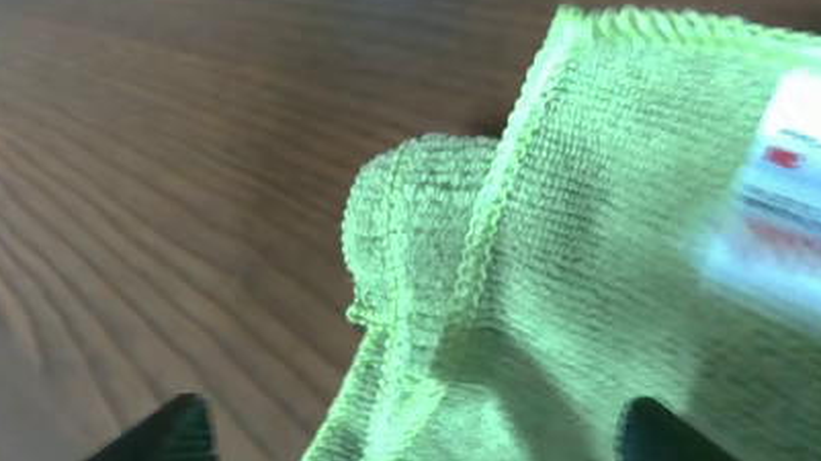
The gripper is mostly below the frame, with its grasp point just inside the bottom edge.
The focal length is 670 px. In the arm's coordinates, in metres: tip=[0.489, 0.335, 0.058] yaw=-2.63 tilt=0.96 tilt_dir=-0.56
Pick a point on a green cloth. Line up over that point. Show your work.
Green cloth: pixel (535, 310)
Where the gripper would land: (506, 454)
Gap right in the image ≈ 0.010 m
Gap up in the image ≈ 0.024 m
Image right, in the arm's axes = (cos(yaw), sin(yaw)) = (cos(-2.63), sin(-2.63)) = (-0.872, -0.490)
Image up, in the arm's axes = (-sin(yaw), cos(yaw)) = (0.490, -0.872)
Move = gap right × image right + gap up × image up = 0.010 × (-0.872, -0.490) + 0.024 × (0.490, -0.872) = (0.003, -0.026) m
Goal = tip + move = (0.489, 0.335) + (0.003, -0.026) = (0.492, 0.309) m
Length of the move = √(0.003² + (-0.026)²) = 0.026 m
Lined up before the move (within 0.02 m)? 0.026 ≥ 0.02, so no
